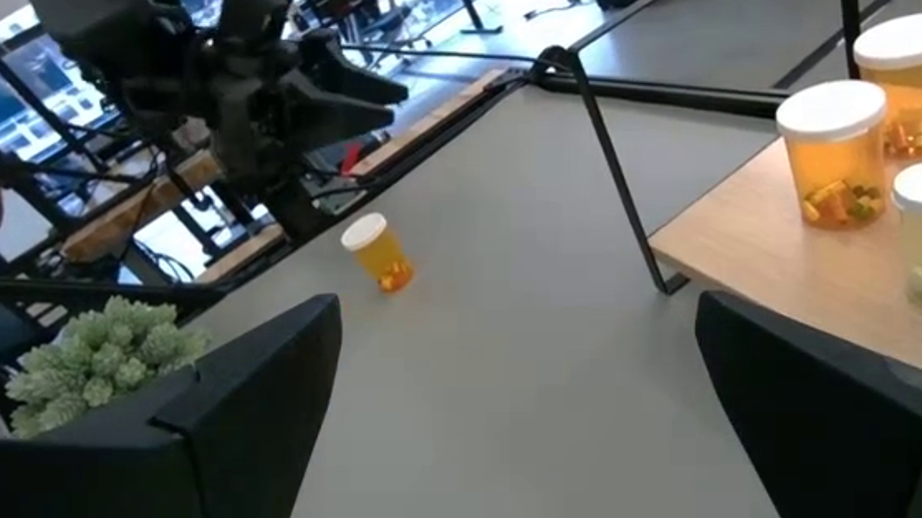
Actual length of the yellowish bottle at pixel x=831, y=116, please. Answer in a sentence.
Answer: I'd guess 75 millimeters.
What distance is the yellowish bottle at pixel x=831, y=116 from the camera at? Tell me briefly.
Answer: 255 millimeters, roughly.
